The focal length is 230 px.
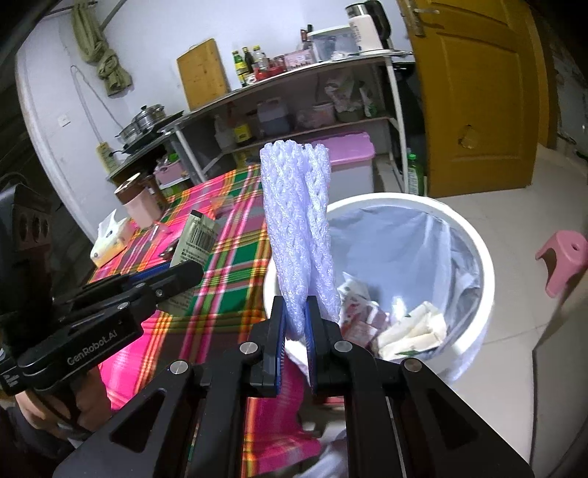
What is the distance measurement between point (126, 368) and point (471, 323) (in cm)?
38.6

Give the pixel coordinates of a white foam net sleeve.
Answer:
(298, 228)

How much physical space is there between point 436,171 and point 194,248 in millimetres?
1097

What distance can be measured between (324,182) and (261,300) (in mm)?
154

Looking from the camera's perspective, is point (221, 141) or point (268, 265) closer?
point (268, 265)

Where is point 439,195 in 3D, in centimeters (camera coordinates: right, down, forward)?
(74.8, -26.6, 95.2)

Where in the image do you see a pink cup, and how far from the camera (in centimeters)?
(142, 206), 46.9 centimeters

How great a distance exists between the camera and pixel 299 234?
11.5cm

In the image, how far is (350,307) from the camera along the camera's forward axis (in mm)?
259

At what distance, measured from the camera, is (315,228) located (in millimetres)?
119

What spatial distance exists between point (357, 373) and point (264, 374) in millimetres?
31

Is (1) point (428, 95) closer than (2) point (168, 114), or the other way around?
(1) point (428, 95)

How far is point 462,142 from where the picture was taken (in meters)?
0.74

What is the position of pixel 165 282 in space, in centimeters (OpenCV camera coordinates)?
(-7.8, 2.1, 12.2)

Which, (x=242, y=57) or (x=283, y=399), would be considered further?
(x=242, y=57)

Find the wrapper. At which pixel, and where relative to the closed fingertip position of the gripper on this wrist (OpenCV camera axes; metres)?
(195,239), offset (-0.074, -0.042, 0.030)

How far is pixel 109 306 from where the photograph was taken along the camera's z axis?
9.0 cm

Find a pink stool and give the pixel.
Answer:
(562,257)

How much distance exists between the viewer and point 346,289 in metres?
0.30

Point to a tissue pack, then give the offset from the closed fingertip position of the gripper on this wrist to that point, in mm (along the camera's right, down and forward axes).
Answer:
(110, 239), offset (-466, -57, 311)

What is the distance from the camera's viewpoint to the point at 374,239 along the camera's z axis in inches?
12.22

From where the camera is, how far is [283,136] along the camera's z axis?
113.5 centimetres
